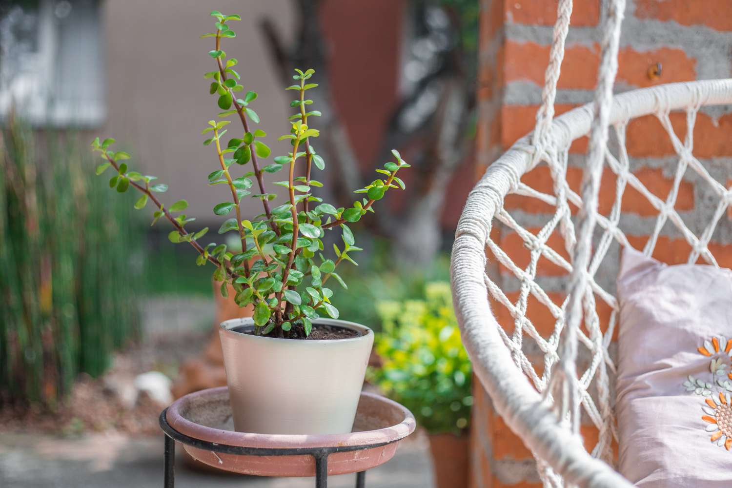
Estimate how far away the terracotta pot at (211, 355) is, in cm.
288.4
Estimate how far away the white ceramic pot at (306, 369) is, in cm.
147.0
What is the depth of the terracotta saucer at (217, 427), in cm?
142.2
